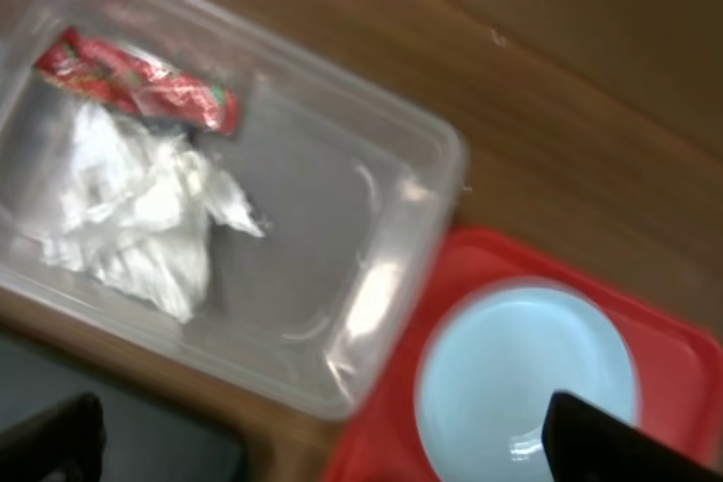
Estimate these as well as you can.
the depth at the red snack wrapper?
[A] 68.1 in [B] 12.6 in [C] 38.8 in [D] 22.1 in
Answer: B
What's the end-to-end length of the red snack wrapper?
[A] 5.4 in [B] 3.6 in
Answer: A
